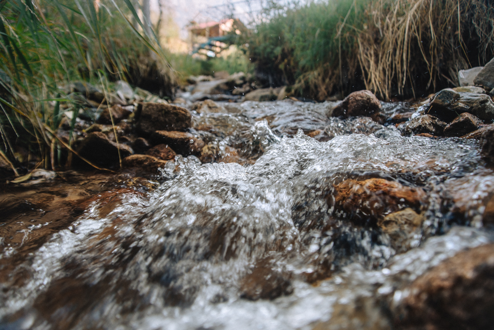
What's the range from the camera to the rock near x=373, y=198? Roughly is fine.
42 centimetres
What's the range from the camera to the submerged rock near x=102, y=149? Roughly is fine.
75 centimetres
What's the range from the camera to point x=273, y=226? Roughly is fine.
45 centimetres
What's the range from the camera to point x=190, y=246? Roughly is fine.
42 centimetres
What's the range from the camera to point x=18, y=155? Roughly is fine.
71 centimetres
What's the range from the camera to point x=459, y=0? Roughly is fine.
99 centimetres
